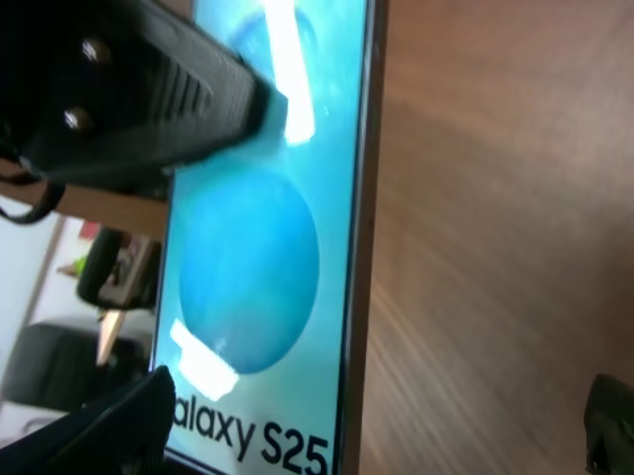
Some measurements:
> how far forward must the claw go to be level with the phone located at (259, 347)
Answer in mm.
6
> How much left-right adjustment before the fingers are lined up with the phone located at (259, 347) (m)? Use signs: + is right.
-0.027
